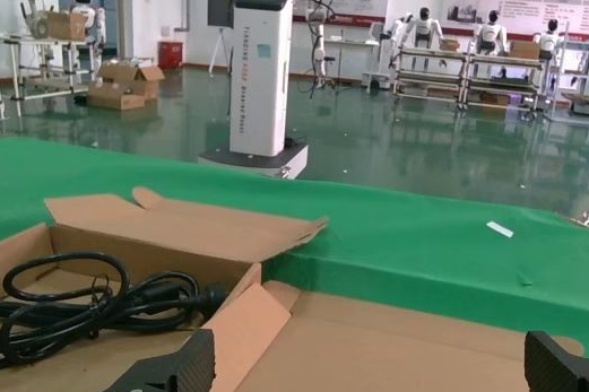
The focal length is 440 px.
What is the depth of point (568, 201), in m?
3.048
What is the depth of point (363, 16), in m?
6.519
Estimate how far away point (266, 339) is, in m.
0.377
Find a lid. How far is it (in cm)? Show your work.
Pixel: (214, 231)
Opposite edges: (45, 200), (304, 243)
Apparent size = √((304 − 45)² + (243 − 200)²) = 263 px
Actual size ≈ 32.3 cm
Depth = focal length × actual size / apparent size = 440 × 32.3 / 263 = 54.0 cm
